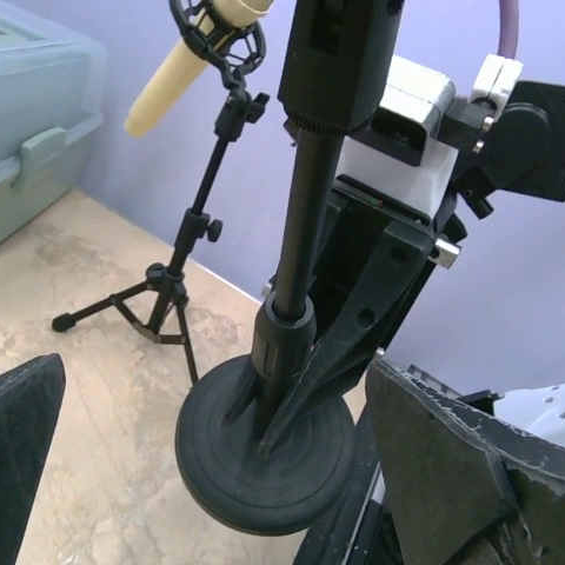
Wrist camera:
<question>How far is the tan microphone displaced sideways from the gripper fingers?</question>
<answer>That's 4.1 centimeters to the left.</answer>
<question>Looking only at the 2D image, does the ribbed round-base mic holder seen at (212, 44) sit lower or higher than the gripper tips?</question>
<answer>In the 2D image, the ribbed round-base mic holder seen at (212, 44) appears higher than the gripper tips.</answer>
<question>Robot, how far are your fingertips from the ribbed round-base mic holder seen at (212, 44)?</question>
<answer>I estimate 35.1 centimeters.</answer>
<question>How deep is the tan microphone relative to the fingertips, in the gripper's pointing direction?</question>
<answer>37.5 centimeters more.</answer>
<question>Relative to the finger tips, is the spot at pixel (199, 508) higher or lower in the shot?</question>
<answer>In the shot, the spot at pixel (199, 508) appears lower than the finger tips.</answer>
